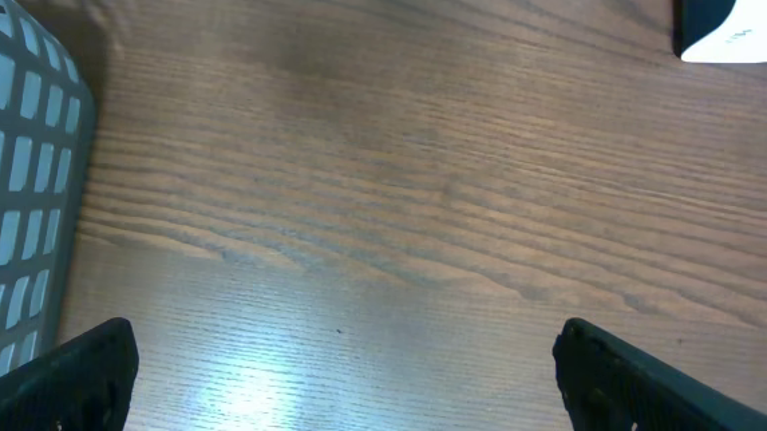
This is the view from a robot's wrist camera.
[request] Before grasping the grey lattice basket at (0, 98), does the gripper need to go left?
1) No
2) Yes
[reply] 2) Yes
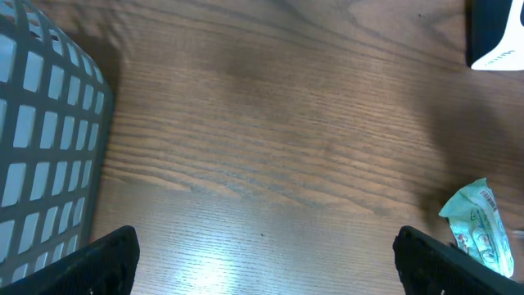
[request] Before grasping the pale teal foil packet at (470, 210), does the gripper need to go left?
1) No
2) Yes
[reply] 1) No
